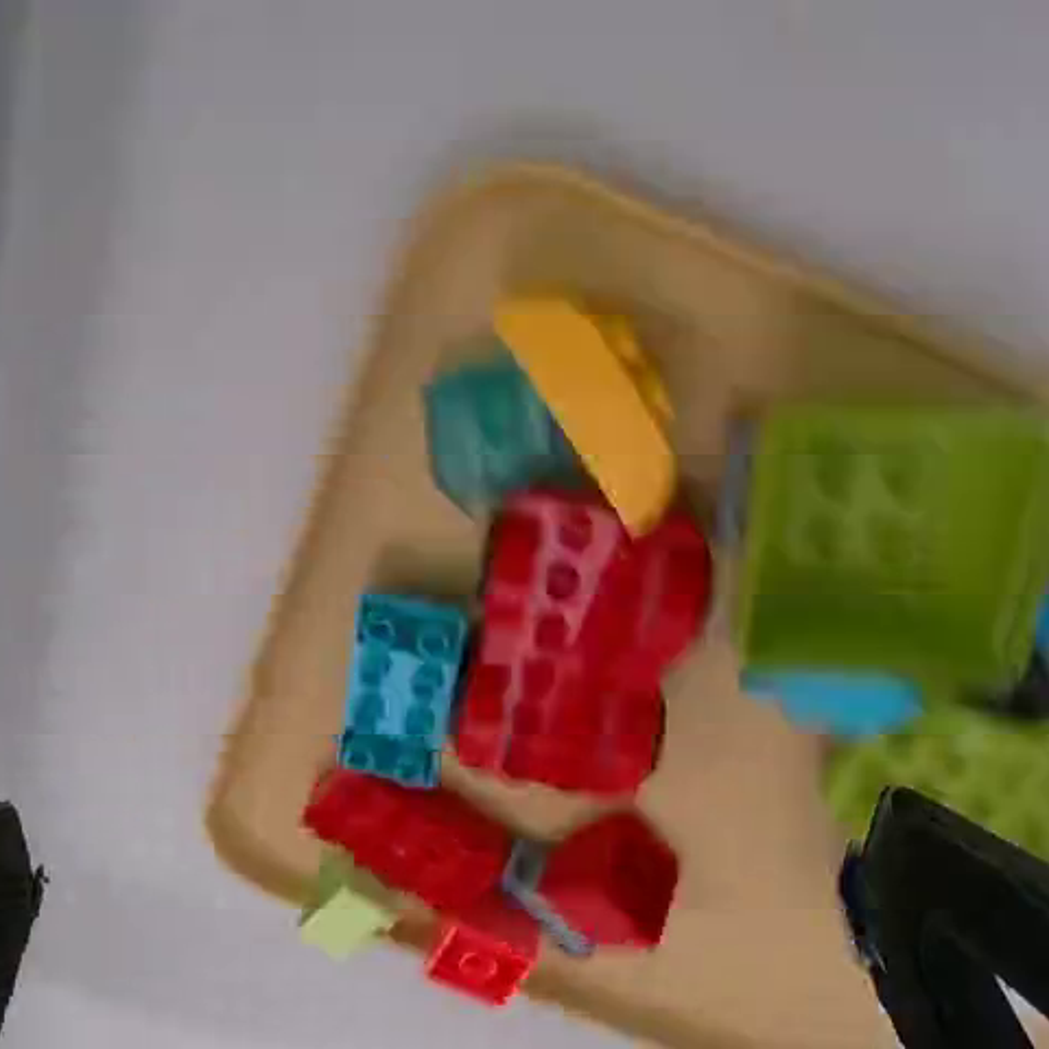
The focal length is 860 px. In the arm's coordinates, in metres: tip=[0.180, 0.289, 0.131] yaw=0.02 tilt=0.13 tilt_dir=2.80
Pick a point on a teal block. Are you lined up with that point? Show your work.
Teal block: pixel (497, 433)
Where the gripper would land: (509, 450)
Gap right in the image ≈ -0.003 m
Gap up in the image ≈ 0.004 m
Image right, in the arm's axes = (cos(yaw), sin(yaw)) = (cos(0.02), sin(0.02)) = (1.000, 0.020)
Image up, in the arm's axes = (-sin(yaw), cos(yaw)) = (-0.020, 1.000)
Move = gap right × image right + gap up × image up = -0.003 × (1.000, 0.020) + 0.004 × (-0.020, 1.000) = (-0.003, 0.004) m
New position = tip + move = (0.180, 0.289) + (-0.003, 0.004) = (0.177, 0.293) m
Length of the move = √((-0.003)² + 0.004²) = 0.005 m
Lined up (within 0.02 m)? 0.005 < 0.02, so yes
